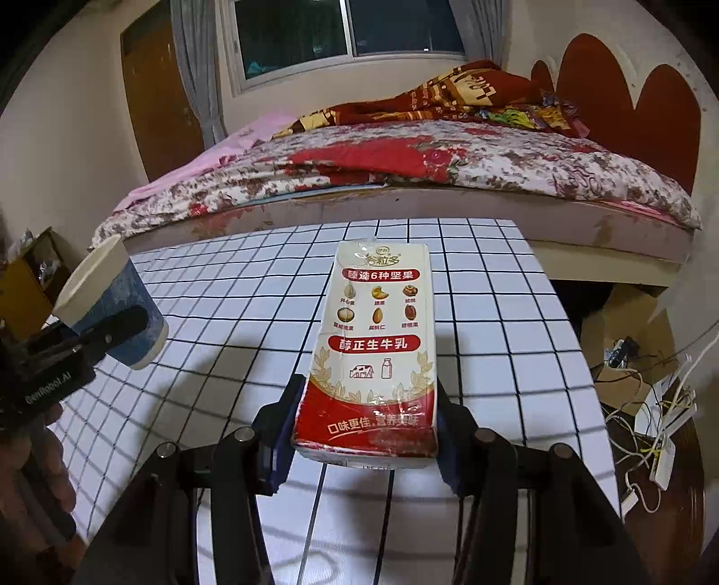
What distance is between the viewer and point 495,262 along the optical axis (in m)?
0.30

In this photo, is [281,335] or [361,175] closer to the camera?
[281,335]

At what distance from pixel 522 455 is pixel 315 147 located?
703 millimetres

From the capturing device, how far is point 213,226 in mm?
513

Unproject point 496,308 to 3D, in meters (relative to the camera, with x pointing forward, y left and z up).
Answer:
(0.245, -0.130, 0.001)

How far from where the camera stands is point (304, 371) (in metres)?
0.23

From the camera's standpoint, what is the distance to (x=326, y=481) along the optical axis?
0.16 meters

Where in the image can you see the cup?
(113, 306)

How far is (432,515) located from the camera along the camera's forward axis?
0.426ft

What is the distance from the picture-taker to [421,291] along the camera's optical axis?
0.12 metres

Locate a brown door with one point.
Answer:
[157, 104]

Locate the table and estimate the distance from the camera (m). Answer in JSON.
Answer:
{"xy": [494, 315], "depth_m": 0.239}

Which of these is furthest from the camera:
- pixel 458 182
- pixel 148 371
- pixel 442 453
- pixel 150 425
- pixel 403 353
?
pixel 458 182

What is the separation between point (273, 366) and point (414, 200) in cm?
35.4

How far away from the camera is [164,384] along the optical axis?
23.0 centimetres

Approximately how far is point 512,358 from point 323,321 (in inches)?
6.63

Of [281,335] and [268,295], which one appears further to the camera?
[268,295]

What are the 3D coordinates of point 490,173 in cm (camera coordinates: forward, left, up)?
(38.7, -21.6, 23.1)

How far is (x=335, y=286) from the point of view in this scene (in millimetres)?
126

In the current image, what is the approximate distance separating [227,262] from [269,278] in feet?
0.37
